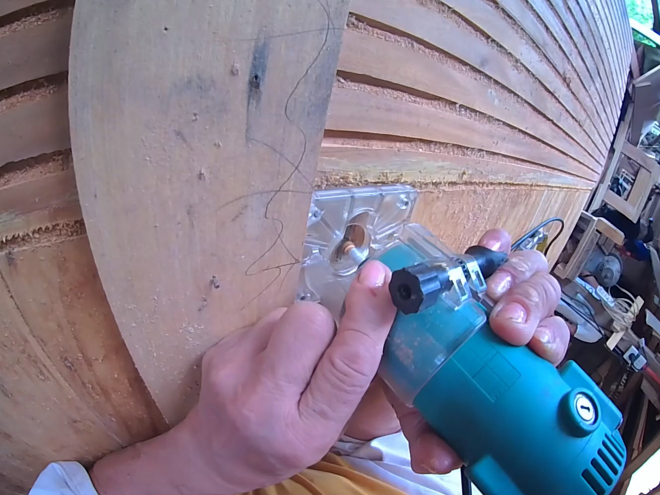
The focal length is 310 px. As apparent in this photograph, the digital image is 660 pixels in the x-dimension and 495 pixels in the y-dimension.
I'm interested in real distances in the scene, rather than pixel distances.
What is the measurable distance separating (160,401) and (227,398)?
0.309ft

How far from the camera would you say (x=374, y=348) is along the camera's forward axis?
4.74 inches

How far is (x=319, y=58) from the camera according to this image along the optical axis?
106 millimetres

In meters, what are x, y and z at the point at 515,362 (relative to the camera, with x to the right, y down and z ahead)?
(0.078, 0.047, 0.104)

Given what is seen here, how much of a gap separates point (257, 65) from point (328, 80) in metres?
0.032

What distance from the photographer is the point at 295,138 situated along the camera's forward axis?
124mm

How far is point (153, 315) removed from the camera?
129 millimetres

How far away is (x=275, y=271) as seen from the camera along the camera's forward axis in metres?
0.163

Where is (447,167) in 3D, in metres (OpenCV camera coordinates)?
(0.093, -0.064, 0.225)

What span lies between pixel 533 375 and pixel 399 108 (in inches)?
6.22

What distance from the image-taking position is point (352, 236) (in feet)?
0.689

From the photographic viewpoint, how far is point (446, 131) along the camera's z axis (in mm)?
201

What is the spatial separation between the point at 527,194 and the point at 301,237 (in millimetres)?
366

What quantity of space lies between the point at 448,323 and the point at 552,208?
0.562 meters

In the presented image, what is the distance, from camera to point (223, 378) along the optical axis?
0.124 m

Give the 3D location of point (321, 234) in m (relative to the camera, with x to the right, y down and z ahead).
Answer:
(-0.005, -0.008, 0.177)

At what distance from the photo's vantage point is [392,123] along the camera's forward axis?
17.1 centimetres
